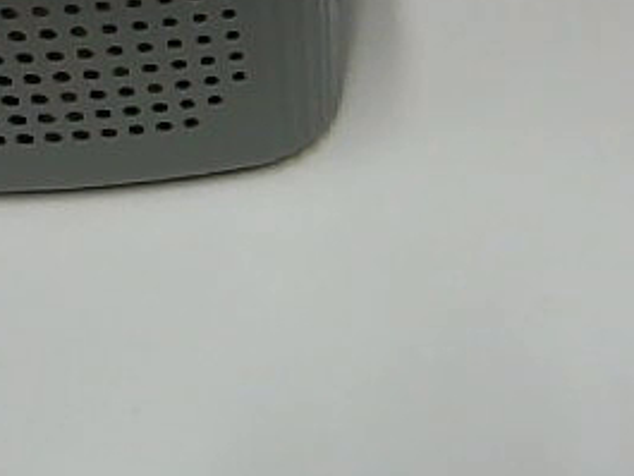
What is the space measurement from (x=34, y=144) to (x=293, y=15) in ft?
0.373

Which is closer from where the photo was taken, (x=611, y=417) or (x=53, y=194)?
(x=611, y=417)

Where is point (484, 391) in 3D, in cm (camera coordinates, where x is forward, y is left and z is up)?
(41.8, -6.0, -5.5)

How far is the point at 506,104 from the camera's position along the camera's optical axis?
0.509 meters

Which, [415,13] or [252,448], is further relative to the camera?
[415,13]

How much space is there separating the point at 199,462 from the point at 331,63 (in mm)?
168

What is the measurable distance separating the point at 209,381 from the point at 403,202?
0.110 m

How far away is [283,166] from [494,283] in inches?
4.13

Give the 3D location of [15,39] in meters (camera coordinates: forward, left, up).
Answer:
(0.426, 0.105, 0.069)

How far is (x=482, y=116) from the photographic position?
19.88 inches

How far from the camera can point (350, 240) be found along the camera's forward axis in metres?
0.466

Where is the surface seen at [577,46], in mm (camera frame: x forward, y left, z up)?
(530, -119, 87)

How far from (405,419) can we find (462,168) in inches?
4.81

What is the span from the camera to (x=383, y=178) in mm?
485

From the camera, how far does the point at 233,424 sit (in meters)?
0.417

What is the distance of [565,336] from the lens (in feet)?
1.412

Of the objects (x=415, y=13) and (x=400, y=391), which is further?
(x=415, y=13)

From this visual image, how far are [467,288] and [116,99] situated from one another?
0.150 m

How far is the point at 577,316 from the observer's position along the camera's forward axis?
43.5 centimetres

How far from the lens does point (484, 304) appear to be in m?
0.441

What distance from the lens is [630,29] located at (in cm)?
53.5
